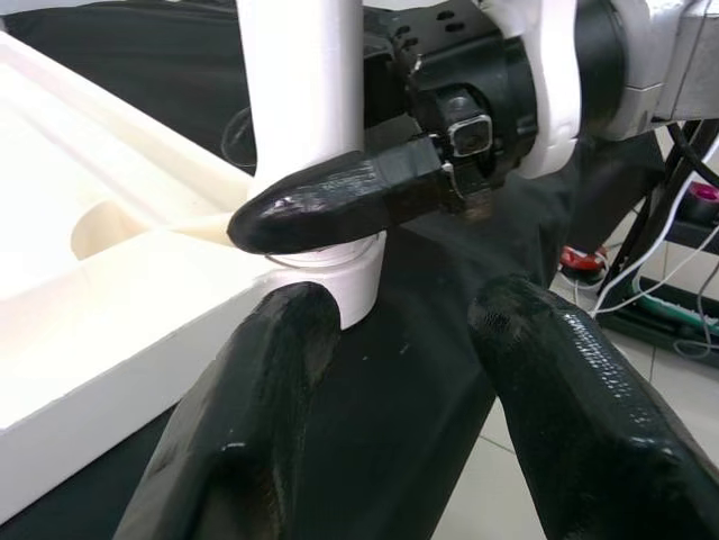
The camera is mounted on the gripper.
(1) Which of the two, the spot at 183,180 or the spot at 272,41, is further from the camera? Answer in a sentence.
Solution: That's the spot at 183,180.
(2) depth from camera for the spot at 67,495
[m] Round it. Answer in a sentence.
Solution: It's 0.14 m away.
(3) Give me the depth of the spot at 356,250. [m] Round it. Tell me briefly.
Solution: About 0.17 m from the camera.
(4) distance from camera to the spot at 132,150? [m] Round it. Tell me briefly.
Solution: Estimated at 0.25 m.
